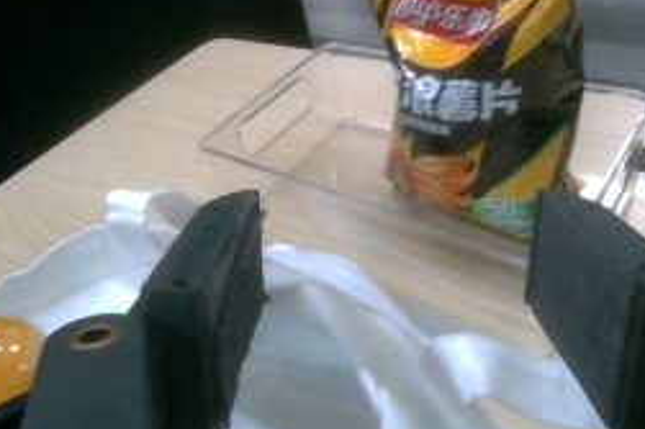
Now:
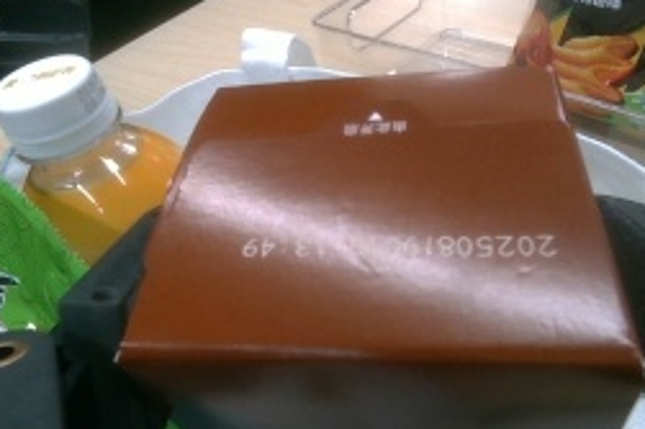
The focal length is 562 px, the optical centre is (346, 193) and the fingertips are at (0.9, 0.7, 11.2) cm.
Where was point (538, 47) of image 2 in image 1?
[400, 158]
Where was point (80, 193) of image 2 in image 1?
out of view
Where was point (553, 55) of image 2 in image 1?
[410, 167]
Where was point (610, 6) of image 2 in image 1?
[440, 133]
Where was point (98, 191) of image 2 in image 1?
out of view
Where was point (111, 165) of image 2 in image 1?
out of view
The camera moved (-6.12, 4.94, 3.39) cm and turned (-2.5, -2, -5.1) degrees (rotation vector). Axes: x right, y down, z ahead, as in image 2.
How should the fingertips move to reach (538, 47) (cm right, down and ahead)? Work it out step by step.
In image 1: (400, 158)
Lens distortion: small
Without the rotation = (400, 158) rotated by (2.5, 2, 5.1) degrees = (424, 139)
Shift in x = 424 - 538 = -114 px
Pixels from centre = 424 - 346 = 78 px
Depth = (focal length * move right - pixels from centre * move ahead) / shift = (562 * (-6.12) - 78 * 3.39) / (-114) = (-3439.44 - 264.42) / (-114) = -3703.86 / (-114) = 32.5 cm
Right of the camera = (x - centre x) * depth / focal length = (538 - 346) * 32.5 / 562 = 11.1 cm
Down from the camera = (y - centre y) * depth / focal length = (47 - 193) * 32.5 / 562 = -8.4 cm
From the fingertips = (right, down, depth) - fingertips = (11.1, -8.4, 32.5) - (0.9, 0.7, 11.2) = (10.2, -9.1, 21.3) cm
Would closing now pinch that exact spot? no
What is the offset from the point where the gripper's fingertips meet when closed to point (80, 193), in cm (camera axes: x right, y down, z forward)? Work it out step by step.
In image 1: out of view, so can't triangulate
Depth: about 16.2 cm
Right of the camera = (x - centre x) * depth / focal length = (80 - 346) * 16.2 / 562 = -7.7 cm
Down from the camera = (y - centre y) * depth / focal length = (193 - 193) * 16.2 / 562 = 0.0 cm
From the fingertips = (right, down, depth) - fingertips = (-7.7, 0.0, 16.2) - (0.9, 0.7, 11.2) = (-8.6, -0.7, 5.0) cm
Would closing now pinch that exact spot? no
